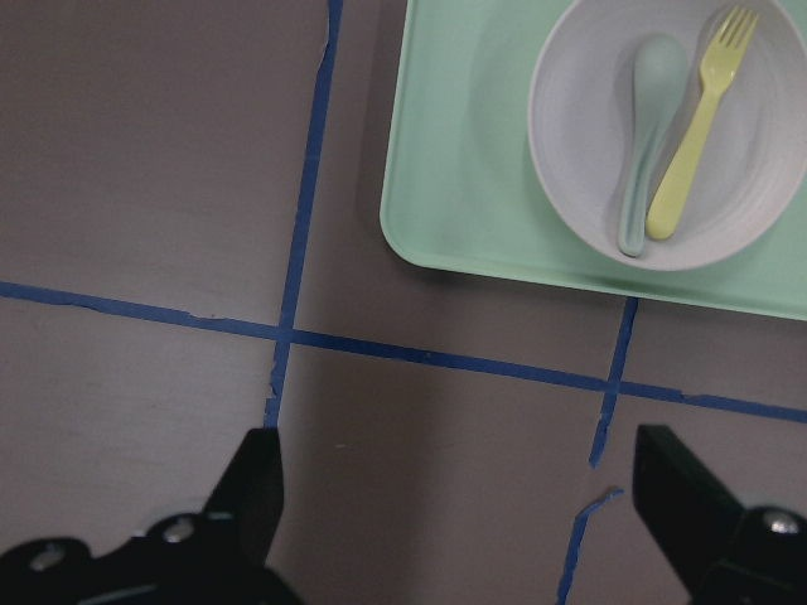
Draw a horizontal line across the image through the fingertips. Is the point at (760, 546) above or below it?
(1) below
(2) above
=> (1)
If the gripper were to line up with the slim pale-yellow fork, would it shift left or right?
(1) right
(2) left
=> (1)
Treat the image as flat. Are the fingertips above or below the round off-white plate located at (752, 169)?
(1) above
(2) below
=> (2)
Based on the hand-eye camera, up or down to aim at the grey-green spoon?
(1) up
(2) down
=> (1)
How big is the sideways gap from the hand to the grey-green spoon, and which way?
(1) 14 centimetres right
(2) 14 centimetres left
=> (1)
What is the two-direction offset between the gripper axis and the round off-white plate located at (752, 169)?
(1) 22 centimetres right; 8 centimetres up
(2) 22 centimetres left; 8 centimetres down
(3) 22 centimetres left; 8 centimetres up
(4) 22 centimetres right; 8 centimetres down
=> (1)
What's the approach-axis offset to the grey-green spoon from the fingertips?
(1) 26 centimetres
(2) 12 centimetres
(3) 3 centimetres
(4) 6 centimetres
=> (1)
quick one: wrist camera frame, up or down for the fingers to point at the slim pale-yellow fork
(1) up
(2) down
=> (1)
